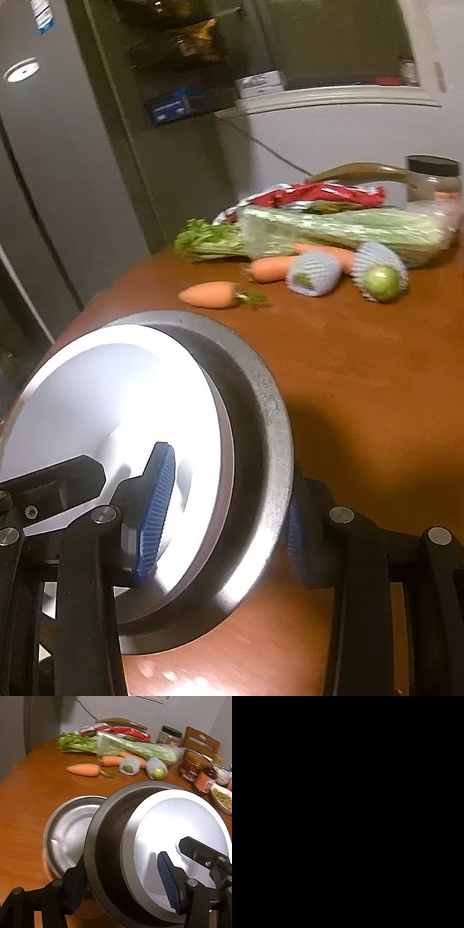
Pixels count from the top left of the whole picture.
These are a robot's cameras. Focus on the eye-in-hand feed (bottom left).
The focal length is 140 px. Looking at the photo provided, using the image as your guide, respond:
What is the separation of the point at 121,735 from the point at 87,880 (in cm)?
47.9

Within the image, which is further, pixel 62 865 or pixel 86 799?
pixel 86 799

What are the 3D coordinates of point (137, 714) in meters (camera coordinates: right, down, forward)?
(0.183, -0.929, 1.131)

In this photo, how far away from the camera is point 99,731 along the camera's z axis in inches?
15.47

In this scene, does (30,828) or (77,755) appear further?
(77,755)

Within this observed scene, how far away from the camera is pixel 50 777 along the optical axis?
1.126ft

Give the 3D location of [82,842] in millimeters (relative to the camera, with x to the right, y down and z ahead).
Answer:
(-50, 45, 206)

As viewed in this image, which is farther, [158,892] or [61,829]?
[61,829]

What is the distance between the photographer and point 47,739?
38.25 inches

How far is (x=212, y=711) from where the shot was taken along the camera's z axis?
3.209 ft

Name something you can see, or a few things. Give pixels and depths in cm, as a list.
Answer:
- steel plate [69, 827]: 21.2 cm
- dark bowl [109, 841]: 11.5 cm

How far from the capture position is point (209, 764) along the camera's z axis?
1.245 feet

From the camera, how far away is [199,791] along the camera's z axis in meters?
0.424

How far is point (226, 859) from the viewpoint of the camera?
0.088 meters

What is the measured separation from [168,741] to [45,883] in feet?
1.982

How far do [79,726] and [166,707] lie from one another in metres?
0.856

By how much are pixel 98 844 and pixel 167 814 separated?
0.237 feet

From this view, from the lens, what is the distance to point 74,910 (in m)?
0.067
